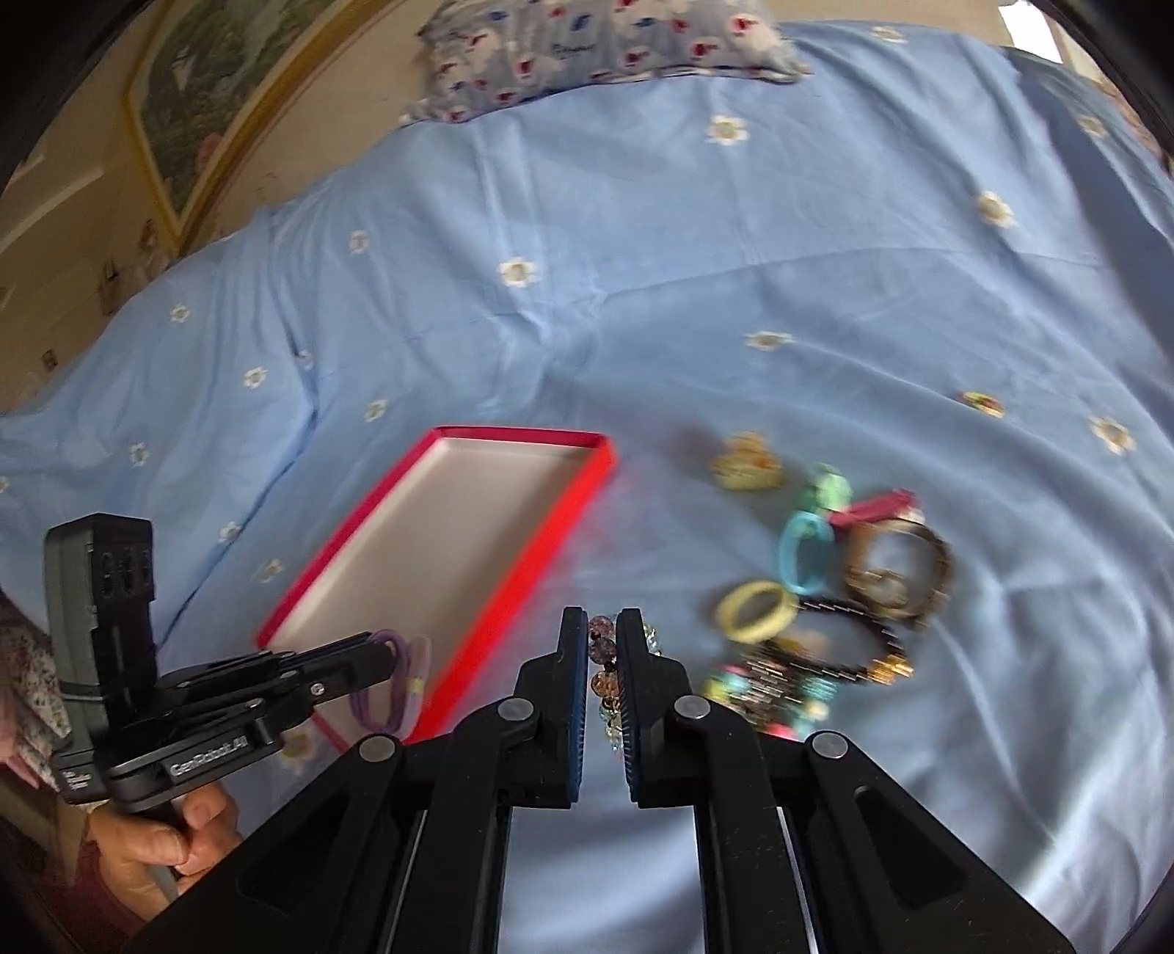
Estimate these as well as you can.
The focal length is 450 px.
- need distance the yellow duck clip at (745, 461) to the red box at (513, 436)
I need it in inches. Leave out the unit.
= 8.4
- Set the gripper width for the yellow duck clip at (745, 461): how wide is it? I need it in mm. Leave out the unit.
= 43
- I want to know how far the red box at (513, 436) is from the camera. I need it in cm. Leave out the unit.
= 39.5
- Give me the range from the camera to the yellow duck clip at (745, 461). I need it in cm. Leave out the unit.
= 26.8
